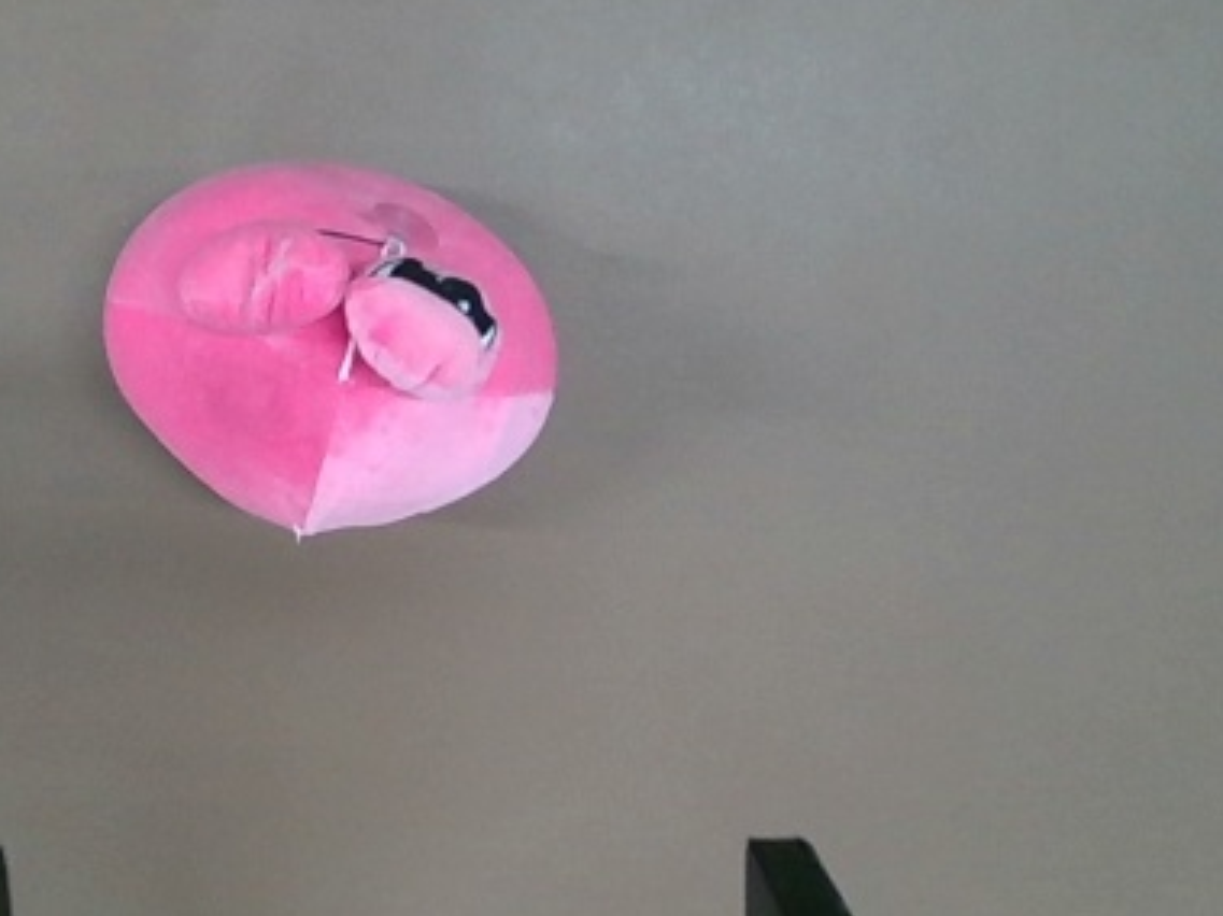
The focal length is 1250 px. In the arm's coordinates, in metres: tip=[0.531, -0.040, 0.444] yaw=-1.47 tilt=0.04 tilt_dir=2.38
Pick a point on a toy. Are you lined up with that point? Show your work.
Toy: at (330, 340)
Where the gripper would land: (452, 448)
Gap right in the image ≈ -0.043 m
Gap up in the image ≈ 0.045 m
Image right, in the arm's axes = (cos(yaw), sin(yaw)) = (cos(-1.47), sin(-1.47)) = (0.101, -0.995)
Image up, in the arm's axes = (-sin(yaw), cos(yaw)) = (0.995, 0.101)
Move = gap right × image right + gap up × image up = -0.043 × (0.101, -0.995) + 0.045 × (0.995, 0.101) = (0.040, 0.047) m
Target = tip + move = (0.531, -0.040) + (0.040, 0.047) = (0.571, 0.007) m
Distance to move = √(0.040² + 0.047²) = 0.062 m
Lined up (within 0.02 m)? 0.062 ≥ 0.02, so no
